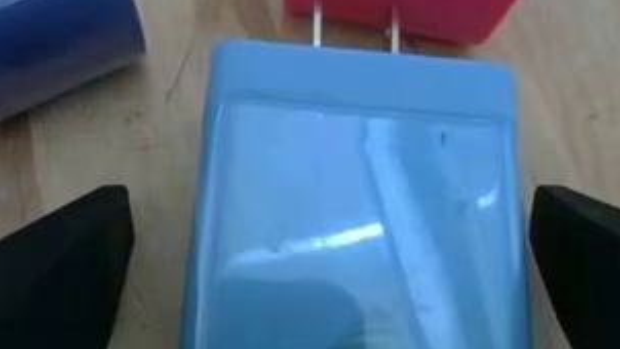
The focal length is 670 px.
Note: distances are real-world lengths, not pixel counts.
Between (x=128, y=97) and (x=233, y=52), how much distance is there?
0.03m

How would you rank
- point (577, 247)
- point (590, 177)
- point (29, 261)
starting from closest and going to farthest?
1. point (29, 261)
2. point (577, 247)
3. point (590, 177)

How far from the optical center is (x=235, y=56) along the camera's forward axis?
0.303 feet

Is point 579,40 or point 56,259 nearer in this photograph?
point 56,259

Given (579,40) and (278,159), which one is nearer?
(278,159)

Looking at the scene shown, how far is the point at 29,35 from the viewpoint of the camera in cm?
9.3

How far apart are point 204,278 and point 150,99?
0.149ft

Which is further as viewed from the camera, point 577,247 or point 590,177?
point 590,177

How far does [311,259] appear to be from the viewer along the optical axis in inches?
3.37

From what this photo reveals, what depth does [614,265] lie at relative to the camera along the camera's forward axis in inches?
3.49

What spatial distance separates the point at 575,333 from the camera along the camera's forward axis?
99 millimetres

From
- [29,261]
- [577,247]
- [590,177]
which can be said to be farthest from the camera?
[590,177]

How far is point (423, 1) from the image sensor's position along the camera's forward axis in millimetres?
113

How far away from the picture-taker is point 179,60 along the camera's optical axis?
12.1 cm

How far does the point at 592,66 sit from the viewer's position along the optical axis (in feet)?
0.42

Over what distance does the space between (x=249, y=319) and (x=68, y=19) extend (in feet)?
0.17

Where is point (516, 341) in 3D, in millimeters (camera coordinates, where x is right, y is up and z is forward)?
(25, -20, 87)

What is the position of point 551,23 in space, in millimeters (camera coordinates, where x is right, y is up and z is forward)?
(47, 30, 132)

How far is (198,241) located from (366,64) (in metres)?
0.03

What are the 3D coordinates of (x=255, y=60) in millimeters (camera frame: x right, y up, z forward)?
(-8, 16, 93)

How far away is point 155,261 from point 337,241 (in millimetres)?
38

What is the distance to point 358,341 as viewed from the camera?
8.4 cm
